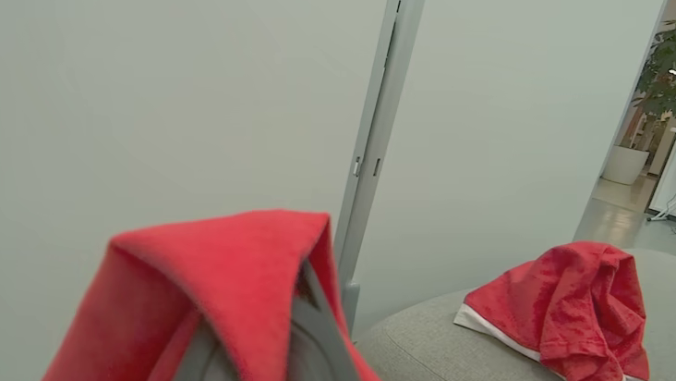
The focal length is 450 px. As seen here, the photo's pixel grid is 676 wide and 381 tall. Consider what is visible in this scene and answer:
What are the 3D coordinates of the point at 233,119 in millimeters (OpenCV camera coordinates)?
(-151, -104, 647)

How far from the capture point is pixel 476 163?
1088 mm

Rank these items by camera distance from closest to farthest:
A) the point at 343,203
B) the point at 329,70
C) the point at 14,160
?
the point at 14,160, the point at 329,70, the point at 343,203

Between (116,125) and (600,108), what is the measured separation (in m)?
1.33

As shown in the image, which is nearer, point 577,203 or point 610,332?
point 610,332

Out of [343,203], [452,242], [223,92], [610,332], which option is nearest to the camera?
[610,332]

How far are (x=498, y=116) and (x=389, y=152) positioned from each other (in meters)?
0.33

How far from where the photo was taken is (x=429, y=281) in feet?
3.71

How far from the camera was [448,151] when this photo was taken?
1006mm

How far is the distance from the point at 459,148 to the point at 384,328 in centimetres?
52.4

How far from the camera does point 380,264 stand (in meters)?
0.99

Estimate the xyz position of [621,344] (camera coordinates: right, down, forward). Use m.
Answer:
(0.307, 0.169, 0.538)

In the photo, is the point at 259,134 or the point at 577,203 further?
the point at 577,203

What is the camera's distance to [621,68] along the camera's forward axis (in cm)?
139.6

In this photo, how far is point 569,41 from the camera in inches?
45.93

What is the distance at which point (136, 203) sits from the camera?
581 millimetres

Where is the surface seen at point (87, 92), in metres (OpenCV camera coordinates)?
(-0.295, -0.118, 0.498)

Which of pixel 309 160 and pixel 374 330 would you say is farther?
pixel 309 160

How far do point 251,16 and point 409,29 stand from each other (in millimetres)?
313

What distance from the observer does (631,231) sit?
11.542 ft

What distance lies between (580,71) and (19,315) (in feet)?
4.35

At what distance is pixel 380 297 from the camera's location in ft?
3.37

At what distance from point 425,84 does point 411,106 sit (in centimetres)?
4.7
